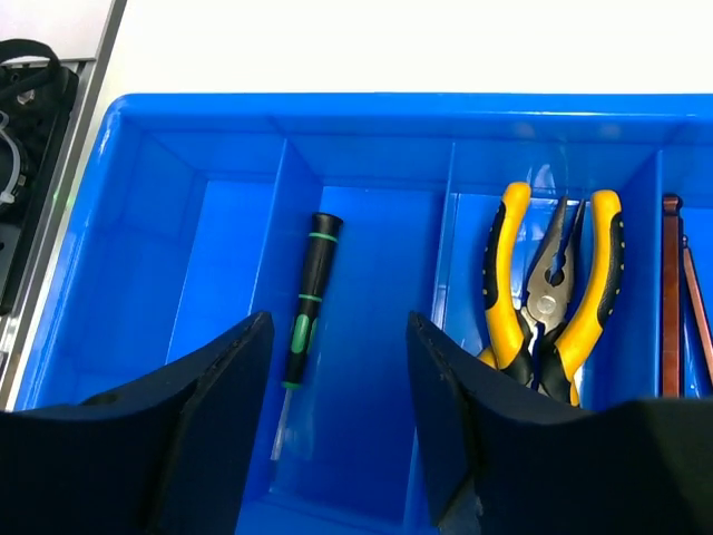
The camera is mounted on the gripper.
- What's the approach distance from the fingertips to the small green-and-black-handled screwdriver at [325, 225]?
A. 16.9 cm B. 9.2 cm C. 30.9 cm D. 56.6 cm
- B
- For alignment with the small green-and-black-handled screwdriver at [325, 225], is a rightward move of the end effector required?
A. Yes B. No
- B
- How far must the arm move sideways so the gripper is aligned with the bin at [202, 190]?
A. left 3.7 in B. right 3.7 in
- A
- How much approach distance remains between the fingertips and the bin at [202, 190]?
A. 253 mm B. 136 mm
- B
